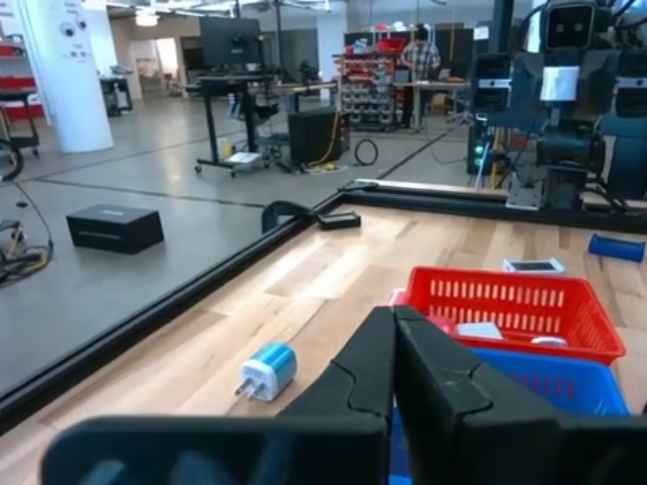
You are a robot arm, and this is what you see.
### Tell me if the blue-and-white plug at (x=270, y=368) is wider than 1 centimetre.
Yes

### Find the distance between the blue-and-white plug at (x=270, y=368) and the camera. Give it in cm. Just the number.
32.7

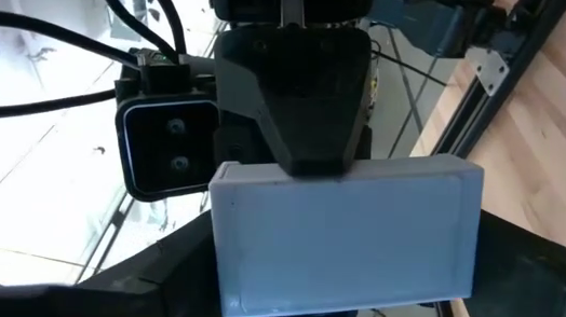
### Find the distance between the small white rectangular block at (x=354, y=242) and the camera. Give it in cm. Just the number.
7.8

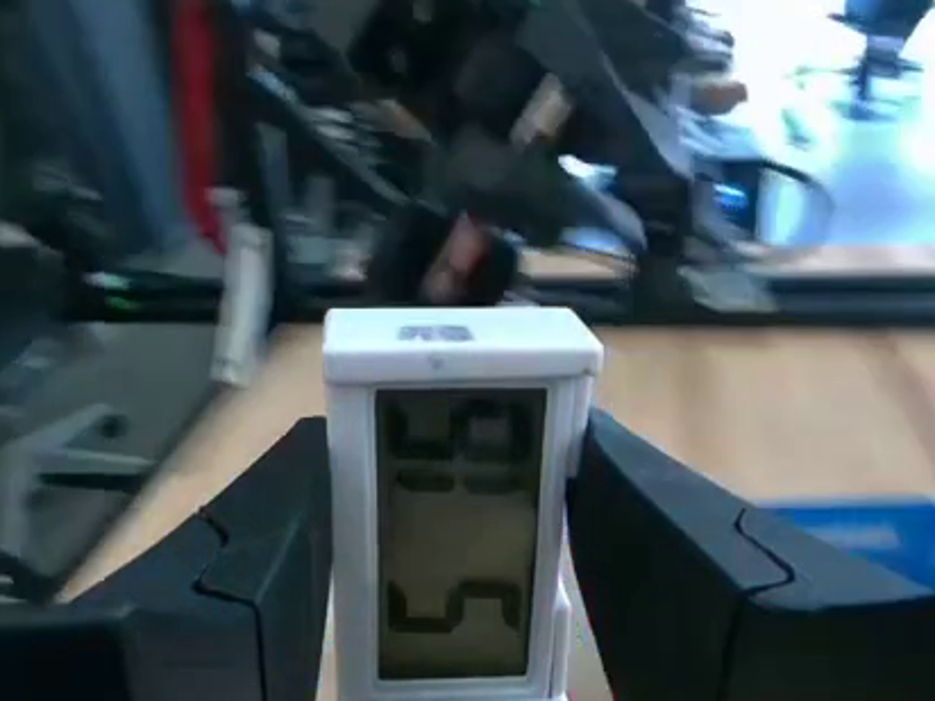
### Find the distance between the grey display at (x=457, y=452) and the camera. Give it in cm. Just the number.
9.9

